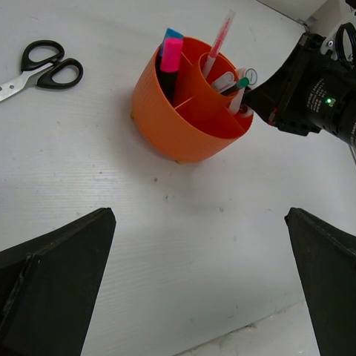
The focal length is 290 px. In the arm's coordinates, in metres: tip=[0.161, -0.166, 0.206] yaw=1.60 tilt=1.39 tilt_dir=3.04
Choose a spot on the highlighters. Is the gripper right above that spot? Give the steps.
Highlighters: at (170, 53)
Going straight down, the gripper lands at: (96, 270)
Offset right in the image ~ 0.013 m
Offset up in the image ~ 0.215 m
Image right, in the arm's axes = (cos(yaw), sin(yaw)) = (cos(1.60), sin(1.60)) = (-0.029, 1.000)
Image up, in the arm's axes = (-sin(yaw), cos(yaw)) = (-1.000, -0.029)
Move = offset right * image right + offset up * image up = 0.013 * (-0.029, 1.000) + 0.215 * (-1.000, -0.029) = (-0.215, 0.007) m
Target = tip + move = (0.161, -0.166) + (-0.215, 0.007) = (-0.054, -0.159) m
Length of the move = sqrt((-0.215)**2 + 0.007**2) = 0.215 m
Lined up (within 0.02 m)? 0.215 >= 0.02, so no
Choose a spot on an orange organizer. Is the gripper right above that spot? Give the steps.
Orange organizer: at (188, 126)
Going straight down, the gripper lands at: (96, 270)
Offset right in the image ~ 0.048 m
Offset up in the image ~ 0.141 m
Image right, in the arm's axes = (cos(yaw), sin(yaw)) = (cos(1.60), sin(1.60)) = (-0.029, 1.000)
Image up, in the arm's axes = (-sin(yaw), cos(yaw)) = (-1.000, -0.029)
Move = offset right * image right + offset up * image up = 0.048 * (-0.029, 1.000) + 0.141 * (-1.000, -0.029) = (-0.142, 0.044) m
Target = tip + move = (0.161, -0.166) + (-0.142, 0.044) = (0.019, -0.122) m
Length of the move = sqrt((-0.142)**2 + 0.044**2) = 0.149 m
Lined up (within 0.02 m)? 0.149 >= 0.02, so no
